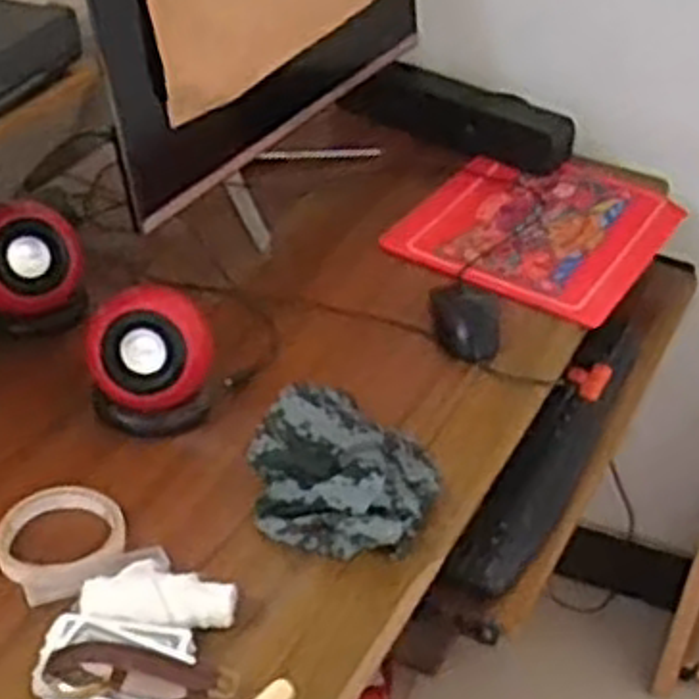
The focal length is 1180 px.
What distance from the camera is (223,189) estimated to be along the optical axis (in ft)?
4.27

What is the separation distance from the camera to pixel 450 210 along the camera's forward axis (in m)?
1.32

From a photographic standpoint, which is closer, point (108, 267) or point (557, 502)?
point (557, 502)

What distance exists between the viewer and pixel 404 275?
121.8cm

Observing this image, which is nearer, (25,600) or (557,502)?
(25,600)

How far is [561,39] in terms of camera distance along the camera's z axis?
144.9cm

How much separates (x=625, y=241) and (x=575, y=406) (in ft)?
0.80

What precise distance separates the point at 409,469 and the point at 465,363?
17.0 cm

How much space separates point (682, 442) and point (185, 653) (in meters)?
1.04

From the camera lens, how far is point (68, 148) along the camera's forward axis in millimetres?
1313

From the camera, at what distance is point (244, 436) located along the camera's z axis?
37.93 inches

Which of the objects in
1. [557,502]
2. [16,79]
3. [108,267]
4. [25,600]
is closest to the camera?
[25,600]

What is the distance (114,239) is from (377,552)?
0.48 m

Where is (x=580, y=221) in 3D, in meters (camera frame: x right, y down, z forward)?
(0.256, -0.141, 1.300)

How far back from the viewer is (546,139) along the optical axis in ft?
4.60

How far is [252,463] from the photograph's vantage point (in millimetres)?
934

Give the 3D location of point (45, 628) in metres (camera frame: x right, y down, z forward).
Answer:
(-0.208, 0.192, 0.810)

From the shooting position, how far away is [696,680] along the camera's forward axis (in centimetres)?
164.8

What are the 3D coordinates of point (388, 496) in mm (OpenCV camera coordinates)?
(30, 111, 886)

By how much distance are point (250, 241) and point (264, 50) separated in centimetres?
19.0

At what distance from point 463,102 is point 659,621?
0.84m

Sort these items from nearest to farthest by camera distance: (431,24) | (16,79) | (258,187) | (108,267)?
(16,79)
(108,267)
(258,187)
(431,24)

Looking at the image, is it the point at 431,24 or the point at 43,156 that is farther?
the point at 431,24
